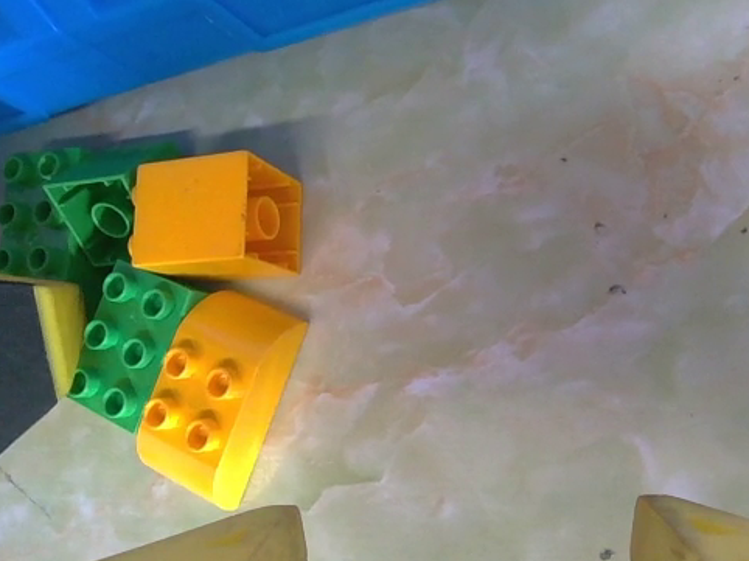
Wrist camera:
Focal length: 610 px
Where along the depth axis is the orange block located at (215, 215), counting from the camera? 17 centimeters
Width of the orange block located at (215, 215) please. 5 centimeters
